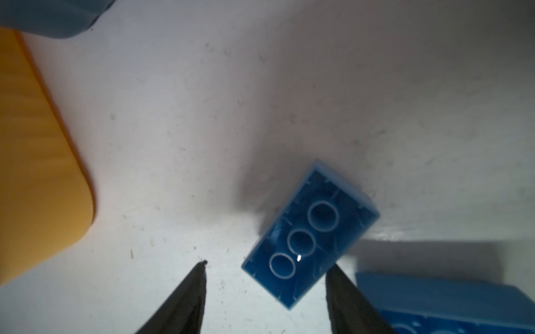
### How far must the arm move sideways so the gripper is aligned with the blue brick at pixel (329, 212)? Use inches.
right: 1.1 inches

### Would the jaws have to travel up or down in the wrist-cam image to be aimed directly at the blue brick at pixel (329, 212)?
up

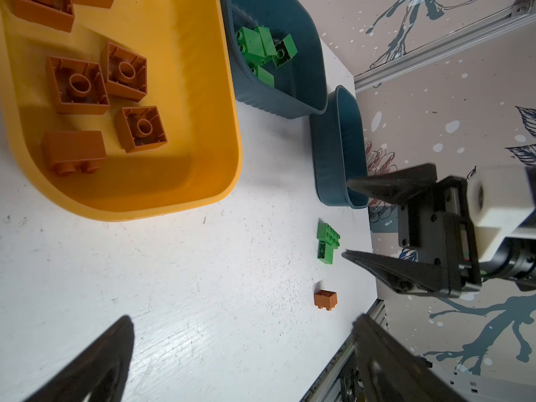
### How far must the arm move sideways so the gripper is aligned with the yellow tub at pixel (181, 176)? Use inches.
left: 2.5 inches

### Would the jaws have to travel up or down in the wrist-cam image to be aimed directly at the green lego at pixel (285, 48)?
up

